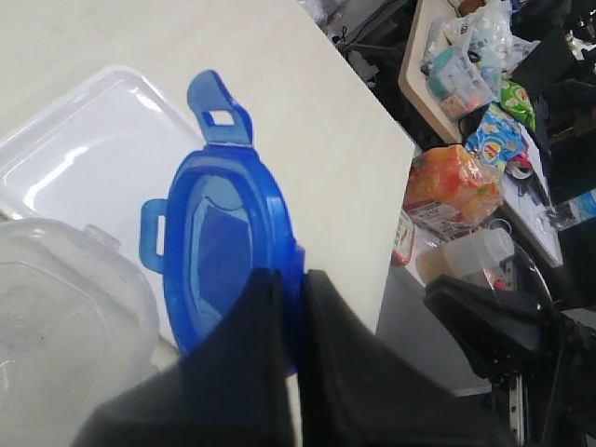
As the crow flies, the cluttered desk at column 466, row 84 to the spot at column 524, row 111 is 175 millimeters.
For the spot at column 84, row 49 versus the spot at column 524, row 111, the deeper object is the spot at column 524, row 111.
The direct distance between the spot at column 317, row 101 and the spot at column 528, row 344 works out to 447 millimeters.
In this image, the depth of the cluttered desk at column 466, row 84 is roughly 1040 millimeters.
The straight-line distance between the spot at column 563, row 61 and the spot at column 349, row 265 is 1235 millimeters.
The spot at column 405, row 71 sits 1032 millimeters from the camera.
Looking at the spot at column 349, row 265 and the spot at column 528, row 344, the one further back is the spot at column 349, row 265.
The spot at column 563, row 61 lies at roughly 1406 millimeters from the camera.
